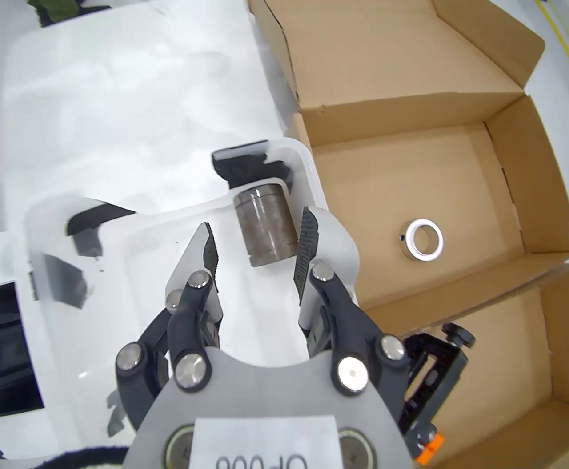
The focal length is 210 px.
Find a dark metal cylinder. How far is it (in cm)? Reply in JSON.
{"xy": [263, 214], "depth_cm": 18.9}
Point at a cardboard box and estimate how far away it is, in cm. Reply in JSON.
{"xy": [418, 119], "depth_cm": 24.4}
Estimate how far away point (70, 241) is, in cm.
21.6
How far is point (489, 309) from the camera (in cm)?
25.0
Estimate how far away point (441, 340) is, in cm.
20.0
